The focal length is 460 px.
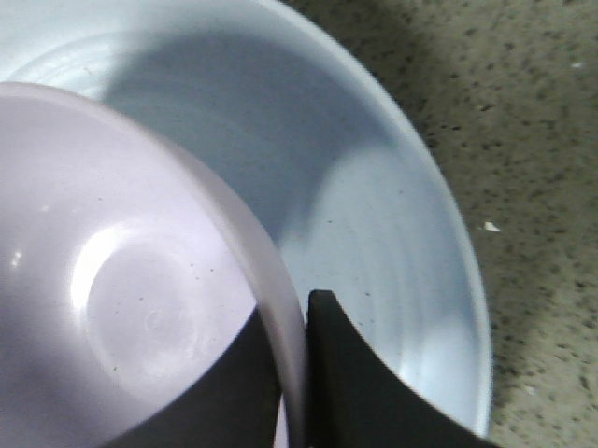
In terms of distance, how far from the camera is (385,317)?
0.142m

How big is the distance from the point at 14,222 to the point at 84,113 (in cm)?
6.5

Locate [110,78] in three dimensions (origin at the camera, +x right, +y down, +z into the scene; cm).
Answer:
(-6.3, -4.4, 15.5)

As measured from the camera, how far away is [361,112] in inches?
5.04

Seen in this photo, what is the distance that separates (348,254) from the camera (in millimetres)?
144

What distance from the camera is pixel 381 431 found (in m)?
0.067

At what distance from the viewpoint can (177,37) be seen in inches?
5.72

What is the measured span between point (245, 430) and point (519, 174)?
0.110m

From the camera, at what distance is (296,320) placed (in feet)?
0.298

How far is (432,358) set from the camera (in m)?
0.133

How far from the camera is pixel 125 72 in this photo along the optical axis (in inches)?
6.04

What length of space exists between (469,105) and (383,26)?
0.117 ft

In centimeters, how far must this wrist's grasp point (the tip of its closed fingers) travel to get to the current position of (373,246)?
3.5

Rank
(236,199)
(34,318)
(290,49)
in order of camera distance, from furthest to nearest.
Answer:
(34,318) → (290,49) → (236,199)

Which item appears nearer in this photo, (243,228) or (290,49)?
(243,228)

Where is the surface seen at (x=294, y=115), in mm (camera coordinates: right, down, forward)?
(-2, -29, 141)

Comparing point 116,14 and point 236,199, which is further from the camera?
point 116,14

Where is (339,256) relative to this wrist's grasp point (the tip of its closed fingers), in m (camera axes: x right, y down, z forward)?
(0.012, -0.016, 0.025)

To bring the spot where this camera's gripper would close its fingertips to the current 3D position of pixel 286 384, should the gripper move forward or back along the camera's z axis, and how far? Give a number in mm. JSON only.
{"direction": "back", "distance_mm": 39}

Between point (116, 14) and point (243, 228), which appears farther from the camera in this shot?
point (116, 14)

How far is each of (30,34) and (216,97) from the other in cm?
6.2

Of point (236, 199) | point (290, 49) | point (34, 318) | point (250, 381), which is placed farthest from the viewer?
point (34, 318)

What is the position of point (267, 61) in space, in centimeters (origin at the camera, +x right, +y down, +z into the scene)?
(-1.0, -4.5, 13.8)

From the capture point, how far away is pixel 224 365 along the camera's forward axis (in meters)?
0.081

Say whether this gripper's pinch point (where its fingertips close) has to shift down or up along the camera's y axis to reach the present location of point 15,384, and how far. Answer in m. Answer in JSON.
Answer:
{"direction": "down", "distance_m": 0.025}

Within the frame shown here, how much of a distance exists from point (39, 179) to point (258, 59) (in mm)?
74

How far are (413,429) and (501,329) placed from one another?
3.63 inches
